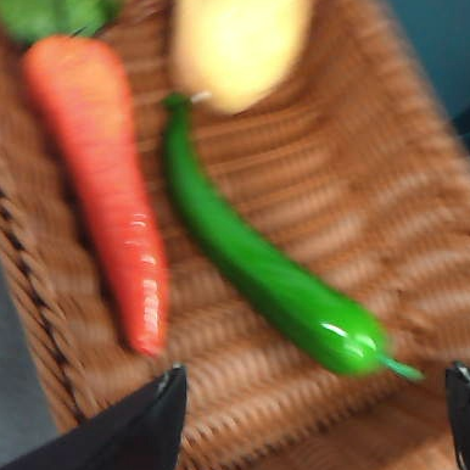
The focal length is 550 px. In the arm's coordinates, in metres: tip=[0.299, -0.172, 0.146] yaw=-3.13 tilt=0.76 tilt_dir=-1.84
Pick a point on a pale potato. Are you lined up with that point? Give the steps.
Pale potato: pixel (239, 33)
Spot straight below the gripper: (248, 429)
Error right in the image ≈ -0.018 m
Error up in the image ≈ 0.163 m
Image right, in the arm's axes = (cos(yaw), sin(yaw)) = (cos(-3.13), sin(-3.13)) = (-1.000, -0.012)
Image up, in the arm's axes = (-sin(yaw), cos(yaw)) = (0.012, -1.000)
Move = error right · image right + error up · image up = -0.018 · (-1.000, -0.012) + 0.163 · (0.012, -1.000) = (0.020, -0.163) m
New position = tip + move = (0.299, -0.172) + (0.020, -0.163) = (0.319, -0.335) m
Distance to move = √(0.020² + (-0.163)²) = 0.164 m
Lined up (within 0.02 m)? 0.164 ≥ 0.02, so no
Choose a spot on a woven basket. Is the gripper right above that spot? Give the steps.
Woven basket: pixel (430, 222)
Spot straight below the gripper: (248, 429)
Error right in the image ≈ 0.078 m
Error up in the image ≈ 0.093 m
Image right, in the arm's axes = (cos(yaw), sin(yaw)) = (cos(-3.13), sin(-3.13)) = (-1.000, -0.012)
Image up, in the arm's axes = (-sin(yaw), cos(yaw)) = (0.012, -1.000)
Move = error right · image right + error up · image up = 0.078 · (-1.000, -0.012) + 0.093 · (0.012, -1.000) = (-0.077, -0.094) m
New position = tip + move = (0.299, -0.172) + (-0.077, -0.094) = (0.222, -0.266) m
Distance to move = √((-0.077)² + (-0.094)²) = 0.122 m
Lined up (within 0.02 m)? 0.122 ≥ 0.02, so no
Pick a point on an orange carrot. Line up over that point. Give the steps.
Orange carrot: pixel (101, 185)
Spot straight below the gripper: (248, 429)
Error right in the image ≈ -0.070 m
Error up in the image ≈ 0.095 m
Image right, in the arm's axes = (cos(yaw), sin(yaw)) = (cos(-3.13), sin(-3.13)) = (-1.000, -0.012)
Image up, in the arm's axes = (-sin(yaw), cos(yaw)) = (0.012, -1.000)
Move = error right · image right + error up · image up = -0.070 · (-1.000, -0.012) + 0.095 · (0.012, -1.000) = (0.071, -0.094) m
New position = tip + move = (0.299, -0.172) + (0.071, -0.094) = (0.370, -0.266) m
Distance to move = √(0.071² + (-0.094)²) = 0.118 m
Lined up already (within 0.02 m)? 0.118 ≥ 0.02, so no
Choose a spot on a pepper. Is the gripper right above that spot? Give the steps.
Pepper: pixel (273, 274)
Spot straight below the gripper: (248, 429)
Error right in the image ≈ 0.004 m
Error up in the image ≈ 0.062 m
Image right, in the arm's axes = (cos(yaw), sin(yaw)) = (cos(-3.13), sin(-3.13)) = (-1.000, -0.012)
Image up, in the arm's axes = (-sin(yaw), cos(yaw)) = (0.012, -1.000)
Move = error right · image right + error up · image up = 0.004 · (-1.000, -0.012) + 0.062 · (0.012, -1.000) = (-0.003, -0.062) m
New position = tip + move = (0.299, -0.172) + (-0.003, -0.062) = (0.296, -0.234) m
Distance to move = √((-0.003)² + (-0.062)²) = 0.062 m
Lined up (within 0.02 m)? 0.062 ≥ 0.02, so no
